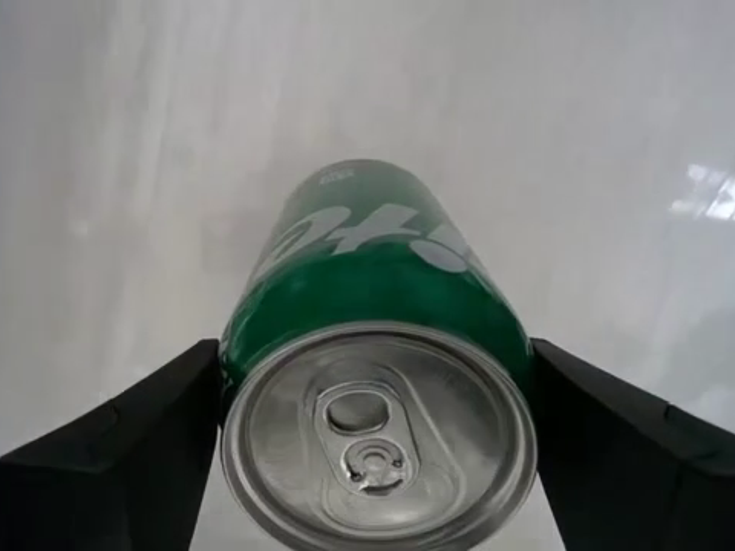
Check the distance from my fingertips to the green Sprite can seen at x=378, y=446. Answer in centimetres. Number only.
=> 2.6
